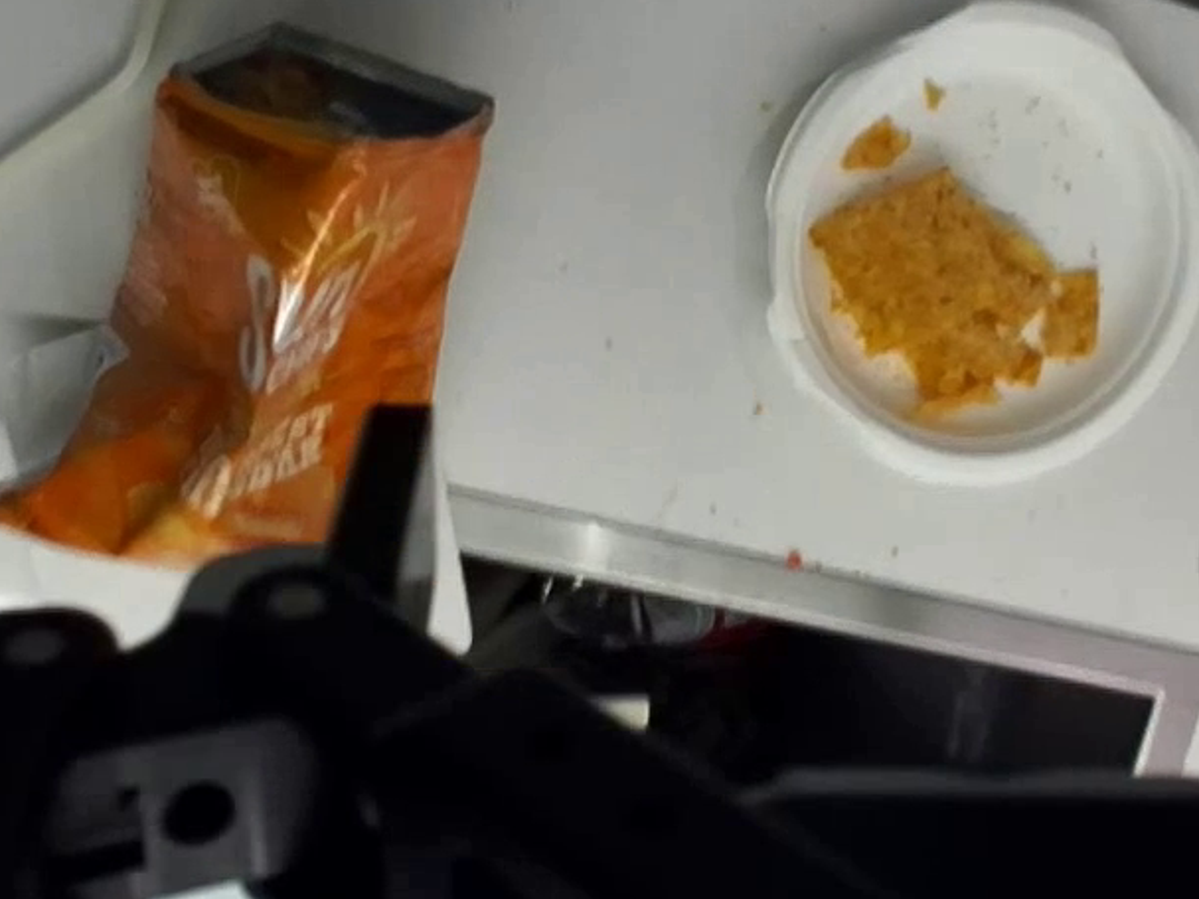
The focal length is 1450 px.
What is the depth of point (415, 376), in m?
0.404
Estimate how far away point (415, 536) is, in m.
0.133
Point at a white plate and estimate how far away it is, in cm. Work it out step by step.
Pixel: (1057, 139)
Endpoints: (802, 386), (1162, 109)
Size in pixels = √((1162 − 802)² + (386 − 109)²) = 454 px
Real size ≈ 14.6 cm
Distance from the camera = focal length × real size ÷ size in pixels = 1450 × 14.6 ÷ 454 = 46.6 cm
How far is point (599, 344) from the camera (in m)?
0.445
